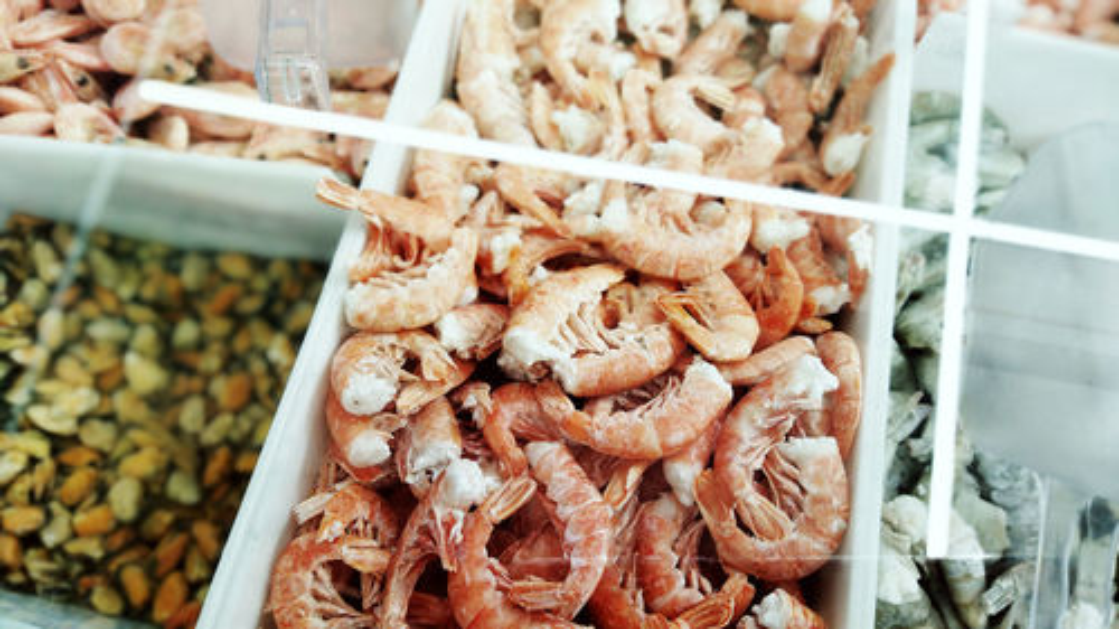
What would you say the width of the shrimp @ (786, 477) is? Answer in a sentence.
Measured across, the shrimp @ (786, 477) comes to 0.047 meters.

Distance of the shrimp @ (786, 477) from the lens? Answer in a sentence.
The distance between the lens and the shrimp @ (786, 477) is 0.383 meters.

